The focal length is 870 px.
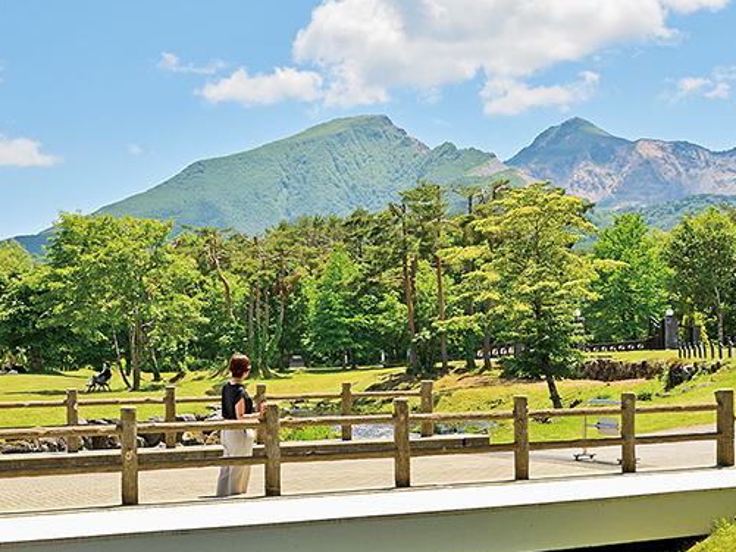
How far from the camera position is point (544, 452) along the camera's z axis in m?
16.1

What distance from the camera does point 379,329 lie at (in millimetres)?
65374

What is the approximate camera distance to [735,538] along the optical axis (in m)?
10.5

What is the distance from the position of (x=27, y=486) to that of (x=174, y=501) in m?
3.29

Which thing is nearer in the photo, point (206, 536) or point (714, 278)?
point (206, 536)

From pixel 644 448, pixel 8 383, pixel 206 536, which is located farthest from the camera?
pixel 8 383

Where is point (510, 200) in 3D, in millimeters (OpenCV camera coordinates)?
(5017, -2650, 31205)

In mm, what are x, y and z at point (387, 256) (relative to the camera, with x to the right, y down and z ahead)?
(1156, -1192, 53800)

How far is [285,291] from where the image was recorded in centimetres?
6986

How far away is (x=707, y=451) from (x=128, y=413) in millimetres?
10681

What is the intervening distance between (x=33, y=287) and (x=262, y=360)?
1660 centimetres

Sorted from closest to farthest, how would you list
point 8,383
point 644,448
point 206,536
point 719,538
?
point 206,536, point 719,538, point 644,448, point 8,383

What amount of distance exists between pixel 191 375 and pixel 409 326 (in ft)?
60.3

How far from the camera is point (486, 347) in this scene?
48.1 meters

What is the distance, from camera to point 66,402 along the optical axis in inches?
585

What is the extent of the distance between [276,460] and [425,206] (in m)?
42.1

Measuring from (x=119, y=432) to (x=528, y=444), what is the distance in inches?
197

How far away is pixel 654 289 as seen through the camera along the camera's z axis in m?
62.3

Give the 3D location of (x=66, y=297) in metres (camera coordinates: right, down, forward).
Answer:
(-18.04, 1.28, 51.81)

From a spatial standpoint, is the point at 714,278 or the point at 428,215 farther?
the point at 714,278

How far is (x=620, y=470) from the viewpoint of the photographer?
40.2ft

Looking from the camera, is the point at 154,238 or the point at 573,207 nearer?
the point at 573,207

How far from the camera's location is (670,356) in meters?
39.8
